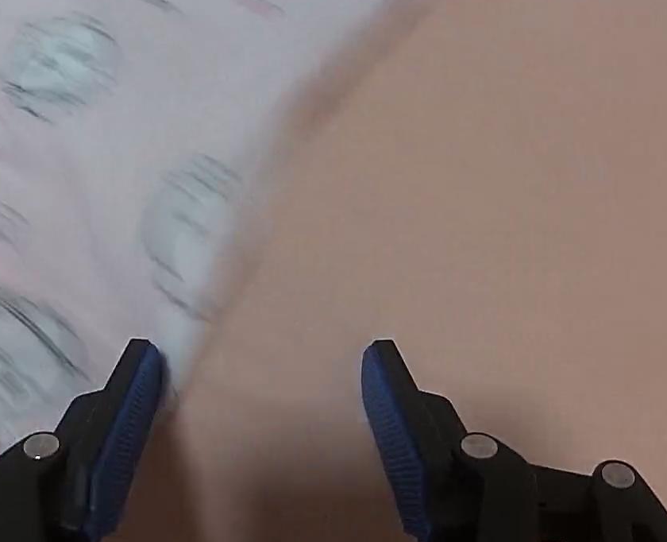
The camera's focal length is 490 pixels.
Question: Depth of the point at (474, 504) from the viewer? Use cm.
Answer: 7.2 centimeters.

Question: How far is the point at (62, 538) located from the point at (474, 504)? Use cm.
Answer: 6.4 centimeters.

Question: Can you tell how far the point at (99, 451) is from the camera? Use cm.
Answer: 7.6 centimeters.

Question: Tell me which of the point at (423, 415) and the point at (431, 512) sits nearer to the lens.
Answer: The point at (431, 512).

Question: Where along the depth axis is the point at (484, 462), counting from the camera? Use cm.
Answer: 7.7 centimeters.

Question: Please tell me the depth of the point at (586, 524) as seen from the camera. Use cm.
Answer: 6.8 centimeters.

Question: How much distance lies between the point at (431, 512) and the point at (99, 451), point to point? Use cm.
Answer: 5.7 centimeters.

